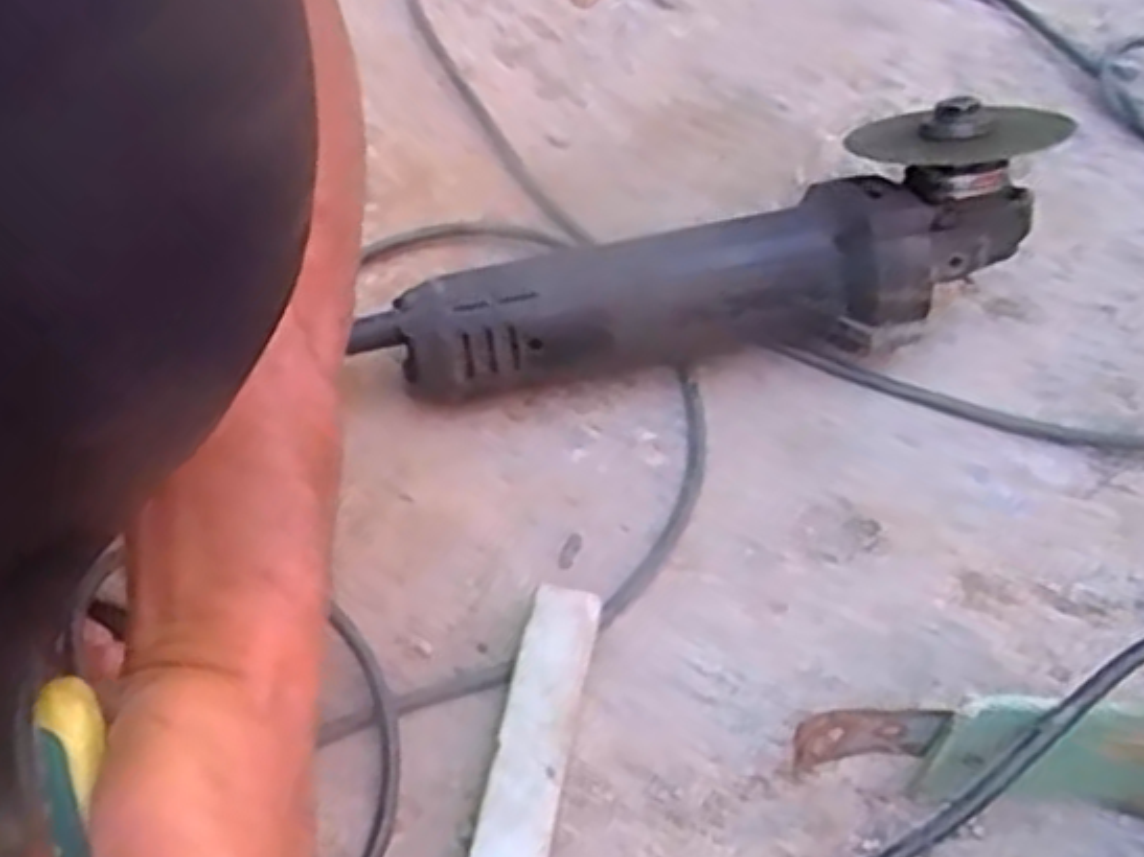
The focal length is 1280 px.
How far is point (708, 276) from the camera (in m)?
0.515
